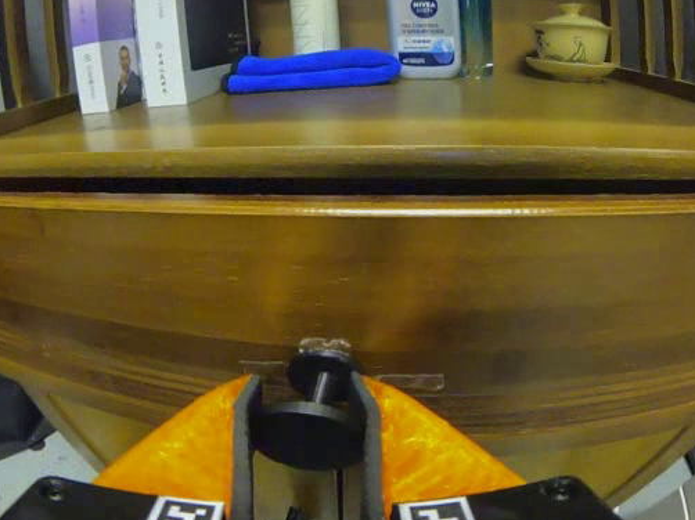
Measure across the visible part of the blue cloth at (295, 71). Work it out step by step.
Real span ≈ 13.3 cm
Opposite edges: (228, 76), (399, 64)
Span in pixels = sqrt((399 - 228)^2 + (76 - 64)^2) = 171 px
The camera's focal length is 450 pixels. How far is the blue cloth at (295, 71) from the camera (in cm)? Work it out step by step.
Distance = focal length * real span / span in pixels = 450 * 13.3 / 171 = 35.0 cm
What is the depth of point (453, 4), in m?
0.339
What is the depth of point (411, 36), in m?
0.354
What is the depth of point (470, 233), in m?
0.128
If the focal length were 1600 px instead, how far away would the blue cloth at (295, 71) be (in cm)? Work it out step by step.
Distance = focal length * real span / span in pixels = 1600 * 13.3 / 171 = 124.4 cm
